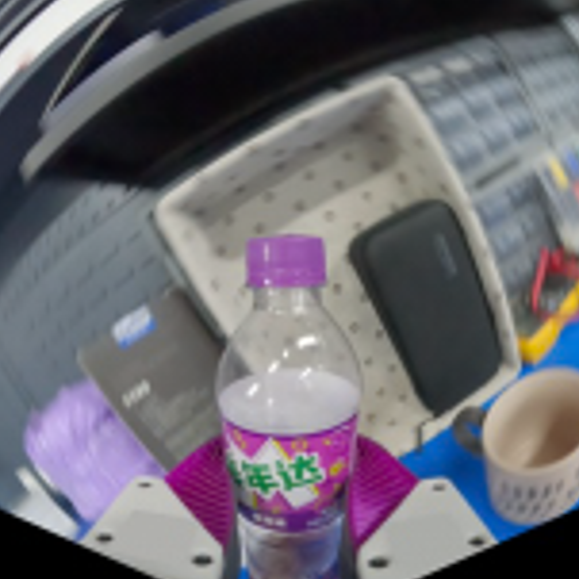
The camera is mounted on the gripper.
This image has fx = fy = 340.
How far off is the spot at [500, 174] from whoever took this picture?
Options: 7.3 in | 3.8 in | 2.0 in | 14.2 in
14.2 in
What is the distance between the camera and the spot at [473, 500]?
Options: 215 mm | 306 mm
215 mm
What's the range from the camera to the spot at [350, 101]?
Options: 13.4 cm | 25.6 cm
25.6 cm
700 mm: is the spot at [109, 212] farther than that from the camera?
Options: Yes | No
No
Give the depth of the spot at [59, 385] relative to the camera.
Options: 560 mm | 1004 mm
560 mm
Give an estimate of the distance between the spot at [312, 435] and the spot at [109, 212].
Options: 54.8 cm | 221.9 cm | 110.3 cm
54.8 cm
